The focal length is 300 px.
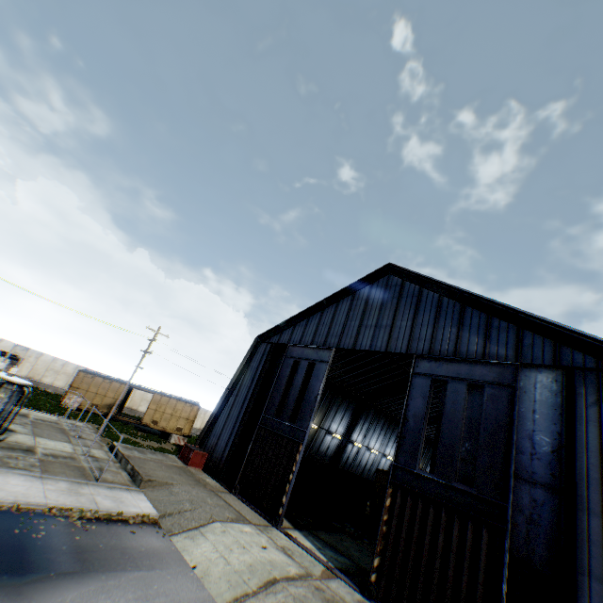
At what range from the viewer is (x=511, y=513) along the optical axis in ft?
35.6

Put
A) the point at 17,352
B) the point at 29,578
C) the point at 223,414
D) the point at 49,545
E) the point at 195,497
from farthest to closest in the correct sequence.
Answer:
the point at 17,352 → the point at 223,414 → the point at 195,497 → the point at 49,545 → the point at 29,578

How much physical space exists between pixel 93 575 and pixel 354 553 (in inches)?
536

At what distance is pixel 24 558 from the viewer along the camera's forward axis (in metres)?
8.44

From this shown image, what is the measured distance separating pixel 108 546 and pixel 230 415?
1386cm

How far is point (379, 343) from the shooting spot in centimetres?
1831

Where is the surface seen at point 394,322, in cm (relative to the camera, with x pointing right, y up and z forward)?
(565, -129, 1836)

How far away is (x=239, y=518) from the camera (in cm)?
1552

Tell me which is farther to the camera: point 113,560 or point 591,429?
point 591,429

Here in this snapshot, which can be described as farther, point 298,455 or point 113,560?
point 298,455

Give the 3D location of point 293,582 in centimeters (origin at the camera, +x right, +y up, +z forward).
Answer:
(-30, -1037, 1112)

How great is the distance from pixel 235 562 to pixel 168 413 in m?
24.5

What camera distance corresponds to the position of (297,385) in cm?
2077

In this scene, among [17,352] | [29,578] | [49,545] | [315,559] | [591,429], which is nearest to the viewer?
[29,578]

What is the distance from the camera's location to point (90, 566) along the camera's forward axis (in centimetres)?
909

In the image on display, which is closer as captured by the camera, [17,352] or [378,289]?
[378,289]

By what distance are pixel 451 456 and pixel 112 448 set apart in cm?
2095

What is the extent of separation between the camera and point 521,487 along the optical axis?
11016 mm

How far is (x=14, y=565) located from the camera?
8031mm

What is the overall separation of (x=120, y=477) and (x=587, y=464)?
2103 centimetres

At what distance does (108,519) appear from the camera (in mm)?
12133

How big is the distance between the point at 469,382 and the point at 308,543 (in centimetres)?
1171

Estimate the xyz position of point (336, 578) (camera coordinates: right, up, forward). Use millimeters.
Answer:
(1512, -11837, 12906)
